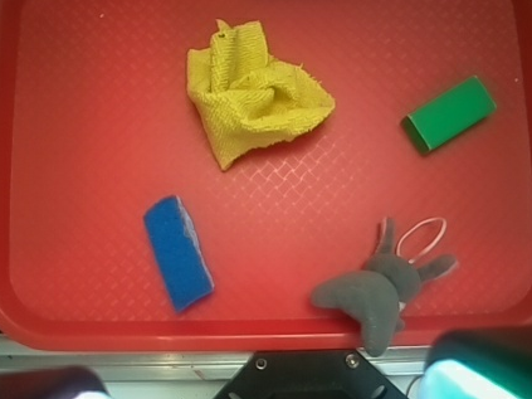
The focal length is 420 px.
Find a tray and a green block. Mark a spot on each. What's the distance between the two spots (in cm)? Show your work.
Tray: pixel (83, 127), depth: about 29.9 cm
Green block: pixel (448, 115), depth: about 28.6 cm
Offset in the image plane: about 26.2 cm
Depth offset = 29.9 - 28.6 = 1.3 cm
Straight-line distance = sqrt(offset in the image plane^2 + depth offset^2) = sqrt(26.2^2 + 1.3^2) = 26.2 cm
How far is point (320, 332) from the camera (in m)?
0.274
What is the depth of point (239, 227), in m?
0.291
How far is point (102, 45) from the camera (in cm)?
30.3
